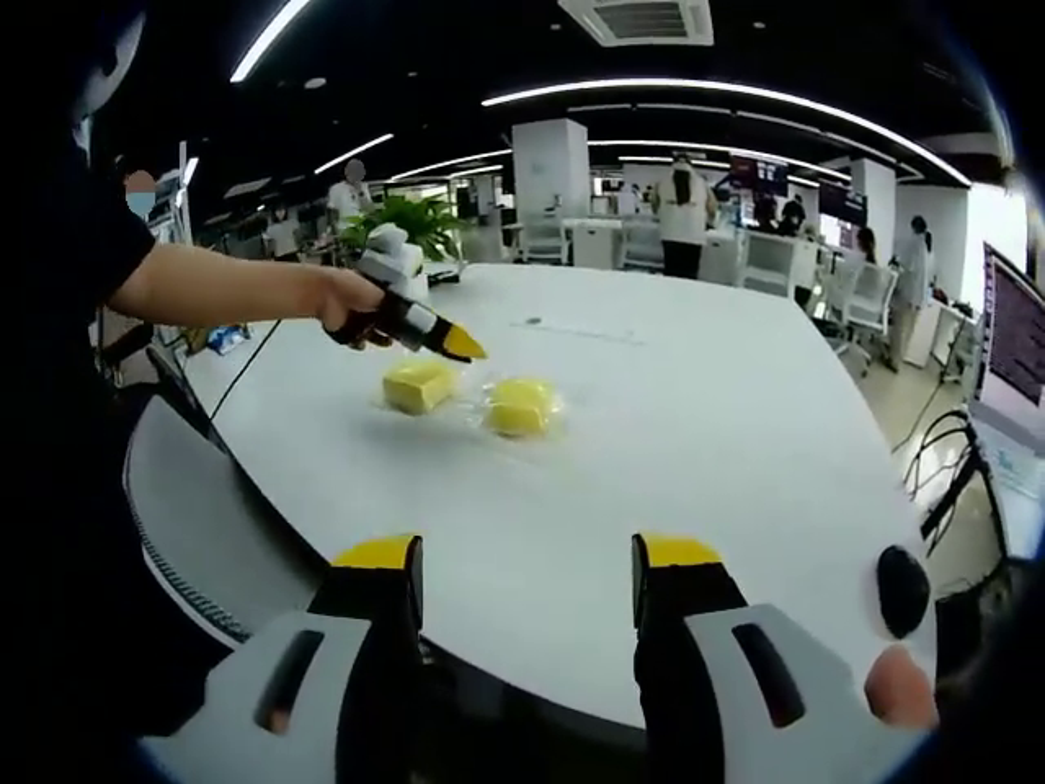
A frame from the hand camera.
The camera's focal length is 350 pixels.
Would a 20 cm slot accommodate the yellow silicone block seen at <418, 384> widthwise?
Yes
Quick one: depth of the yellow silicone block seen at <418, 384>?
44.9 cm
